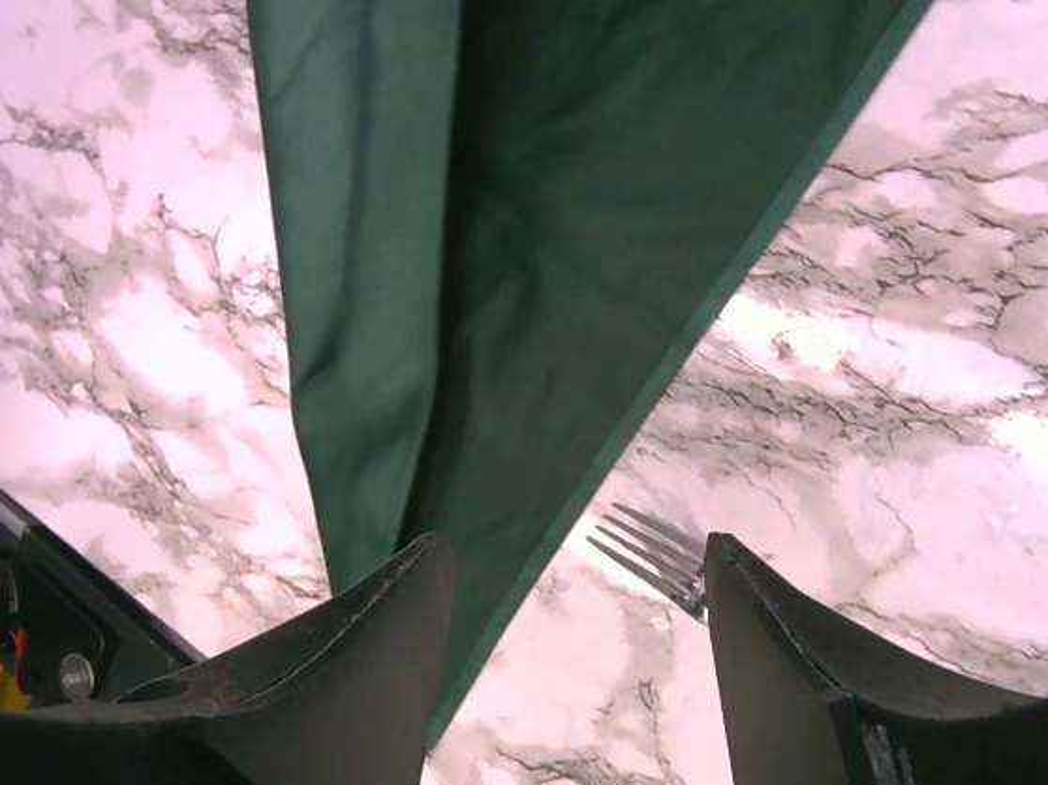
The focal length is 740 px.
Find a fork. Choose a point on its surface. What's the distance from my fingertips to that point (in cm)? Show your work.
Where the fingertips would meet: pixel (576, 552), depth ≈ 14.9 cm
Fork: pixel (645, 545), depth ≈ 30.8 cm
Forward = object depth - fingertip depth = 30.8 - 14.9 = 15.9 cm
Right of the fingertips ≈ 2.2 cm
Down from the fingertips ≈ 1.8 cm
Total distance = √(forward² + right² + down²) = √(15.9² + 2.2² + 1.8²) = 16.2 cm
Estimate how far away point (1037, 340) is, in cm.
25.3
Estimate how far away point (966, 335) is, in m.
0.262
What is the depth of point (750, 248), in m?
0.291
